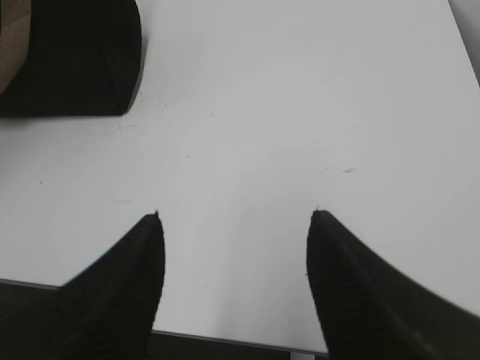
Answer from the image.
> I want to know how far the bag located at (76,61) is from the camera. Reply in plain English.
36.7 cm from the camera.
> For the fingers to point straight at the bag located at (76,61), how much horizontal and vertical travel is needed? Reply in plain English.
15.5 cm left and 1.6 cm up in the end effector's frame.
